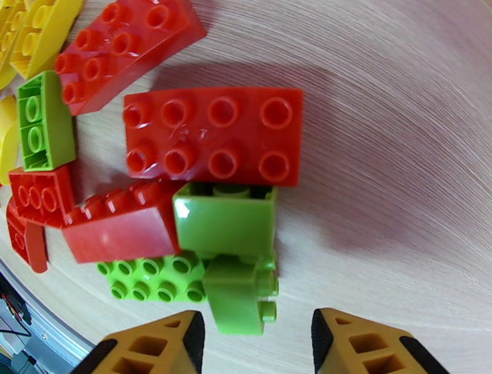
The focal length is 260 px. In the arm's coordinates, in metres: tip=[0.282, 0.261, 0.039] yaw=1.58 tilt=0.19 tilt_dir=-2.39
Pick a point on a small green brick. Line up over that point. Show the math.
Small green brick: at (237, 295)
Where the gripper would land: (259, 319)
Error right in the picture ≈ -0.008 m
Error up in the picture ≈ 0.012 m
Picture right, in the arm's axes = (cos(yaw), sin(yaw)) = (cos(1.58), sin(1.58)) = (-0.009, 1.000)
Picture up, in the arm's axes = (-sin(yaw), cos(yaw)) = (-1.000, -0.009)
Move = error right × picture right + error up × picture up = -0.008 × (-0.009, 1.000) + 0.012 × (-1.000, -0.009) = (-0.012, -0.008) m
Target = tip + move = (0.282, 0.261) + (-0.012, -0.008) = (0.270, 0.253) m
Length of the move = √((-0.012)² + (-0.008)²) = 0.014 m
Lined up before moving (within 0.02 m)? 0.014 < 0.02, so yes
